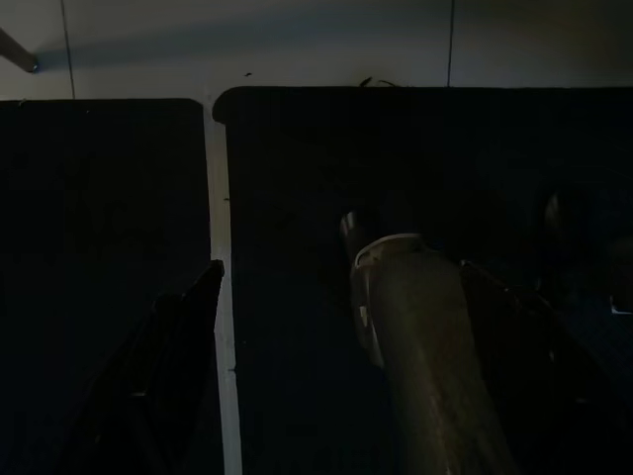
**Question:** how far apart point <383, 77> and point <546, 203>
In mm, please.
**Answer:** 289

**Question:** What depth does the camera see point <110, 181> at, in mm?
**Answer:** 528

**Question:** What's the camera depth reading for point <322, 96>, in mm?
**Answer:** 516

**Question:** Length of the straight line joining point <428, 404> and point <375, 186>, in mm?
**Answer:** 427

